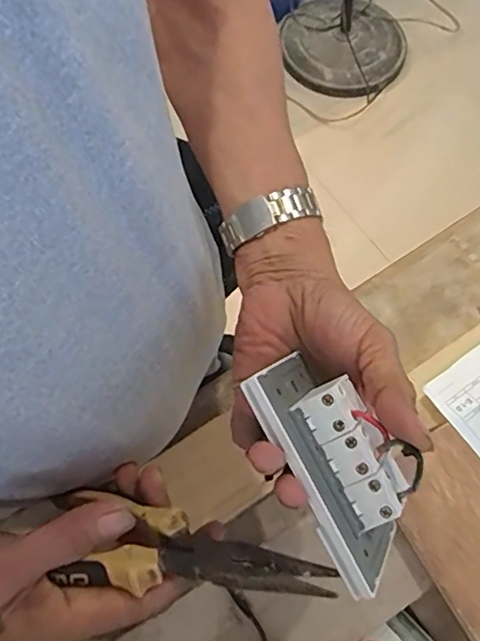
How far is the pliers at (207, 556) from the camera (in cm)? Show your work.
Edge pixels: (67, 564), (337, 597)
True size parallel to the image plane ~ 14.5 cm
Size in the image = sqrt((337 - 67)**2 + (597 - 564)**2) = 272 px
Focal length ~ 570 px
Depth = focal length * true size / size in the image = 570 * 14.5 / 272 = 30.4 cm
